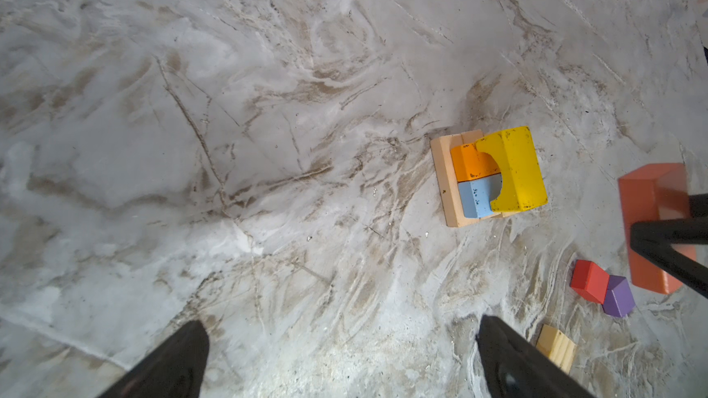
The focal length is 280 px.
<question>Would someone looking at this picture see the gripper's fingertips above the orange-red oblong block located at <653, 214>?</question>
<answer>no</answer>
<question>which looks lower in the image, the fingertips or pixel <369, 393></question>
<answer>pixel <369, 393></answer>
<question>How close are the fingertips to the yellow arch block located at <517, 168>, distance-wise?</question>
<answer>about 17.8 centimeters</answer>
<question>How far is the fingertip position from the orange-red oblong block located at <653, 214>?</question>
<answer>about 16.9 centimeters</answer>
